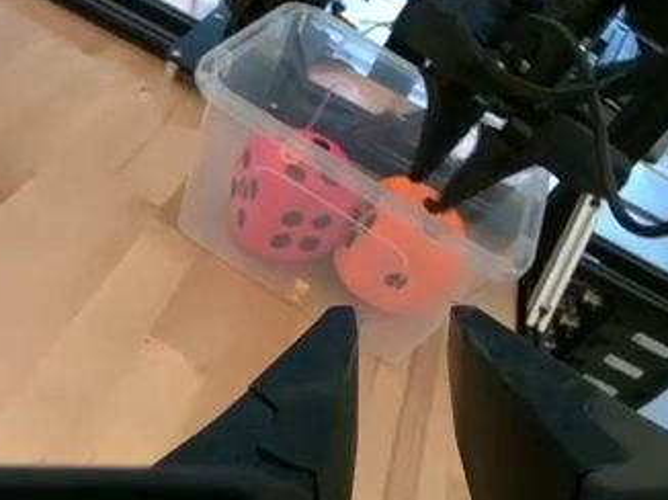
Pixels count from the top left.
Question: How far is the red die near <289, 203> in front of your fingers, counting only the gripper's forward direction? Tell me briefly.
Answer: Something like 358mm.

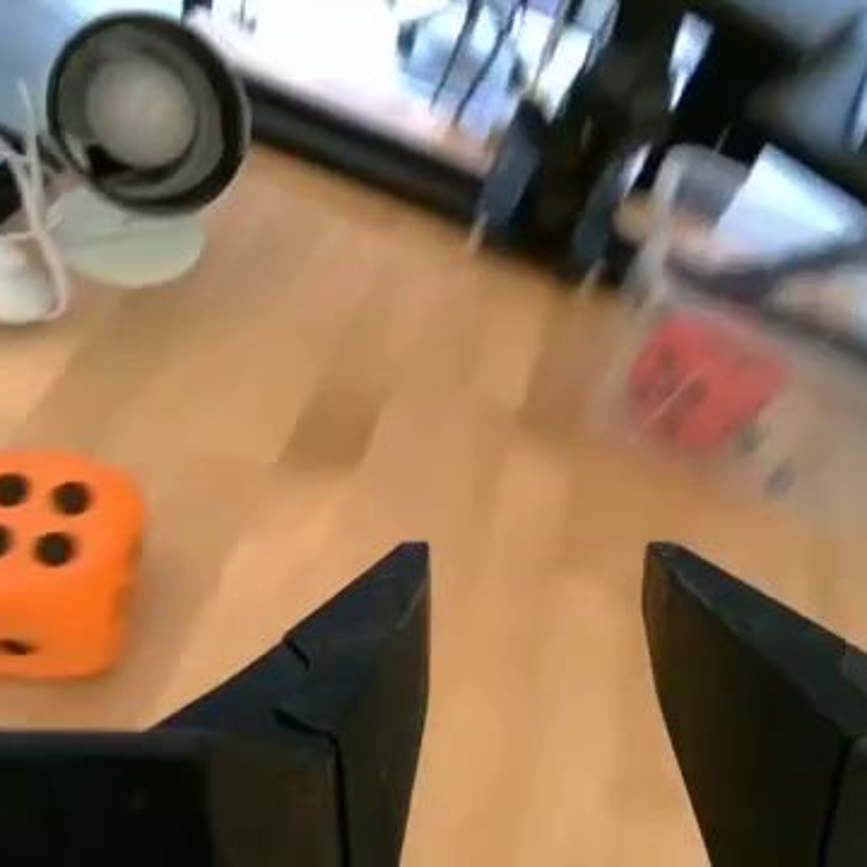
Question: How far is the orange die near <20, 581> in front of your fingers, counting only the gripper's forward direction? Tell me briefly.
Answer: Something like 178mm.

